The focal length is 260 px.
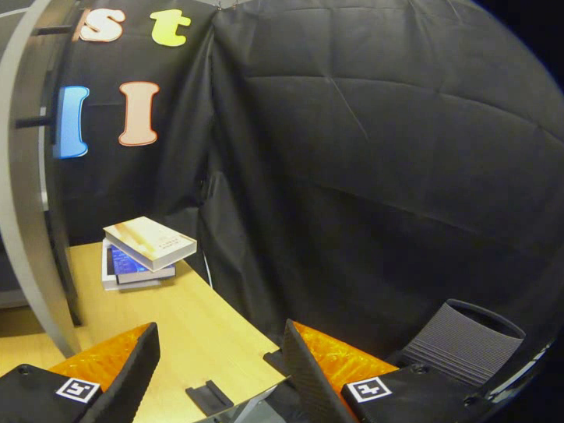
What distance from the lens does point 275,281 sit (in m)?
0.952

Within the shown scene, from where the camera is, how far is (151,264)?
21.70 inches

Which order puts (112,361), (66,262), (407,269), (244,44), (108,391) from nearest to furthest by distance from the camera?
(108,391)
(112,361)
(66,262)
(407,269)
(244,44)

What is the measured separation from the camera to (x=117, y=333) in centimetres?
39.7

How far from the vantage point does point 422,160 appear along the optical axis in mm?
552

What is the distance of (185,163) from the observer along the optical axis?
98.0 centimetres

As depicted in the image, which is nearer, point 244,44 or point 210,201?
point 244,44

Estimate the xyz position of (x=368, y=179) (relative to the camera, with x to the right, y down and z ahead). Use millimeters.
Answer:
(241, -99, 653)

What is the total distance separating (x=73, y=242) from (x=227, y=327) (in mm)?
697

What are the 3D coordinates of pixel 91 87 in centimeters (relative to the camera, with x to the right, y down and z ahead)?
(-61.2, -51.4, 56.3)

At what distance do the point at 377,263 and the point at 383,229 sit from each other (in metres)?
0.119

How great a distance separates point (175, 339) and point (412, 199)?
27.43 inches

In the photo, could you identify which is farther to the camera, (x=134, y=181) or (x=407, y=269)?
(x=134, y=181)

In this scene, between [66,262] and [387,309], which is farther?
[387,309]

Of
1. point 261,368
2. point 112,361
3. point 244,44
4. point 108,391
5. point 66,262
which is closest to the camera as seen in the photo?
point 108,391

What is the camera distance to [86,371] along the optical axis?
0.058 meters

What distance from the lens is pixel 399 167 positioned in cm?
59.3

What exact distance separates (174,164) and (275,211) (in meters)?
0.488

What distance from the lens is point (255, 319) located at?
1.042 metres

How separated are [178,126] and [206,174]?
0.280 meters

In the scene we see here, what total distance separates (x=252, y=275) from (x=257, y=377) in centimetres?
63.2

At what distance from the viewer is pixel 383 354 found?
70.3 centimetres

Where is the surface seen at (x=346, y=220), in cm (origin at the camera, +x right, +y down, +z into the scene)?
(19.3, 2.9, 71.9)
